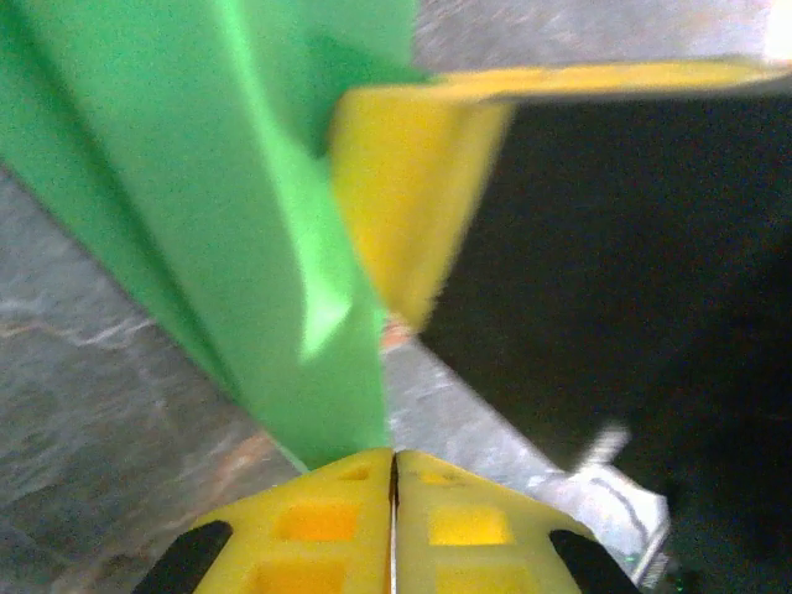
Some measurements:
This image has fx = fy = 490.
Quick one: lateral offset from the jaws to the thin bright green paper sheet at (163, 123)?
Estimate: 32 mm to the left.
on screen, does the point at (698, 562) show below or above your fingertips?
The point at (698, 562) appears below the fingertips in the 2D image.
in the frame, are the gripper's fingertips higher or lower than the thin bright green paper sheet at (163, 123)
In the frame, the gripper's fingertips appear lower than the thin bright green paper sheet at (163, 123).
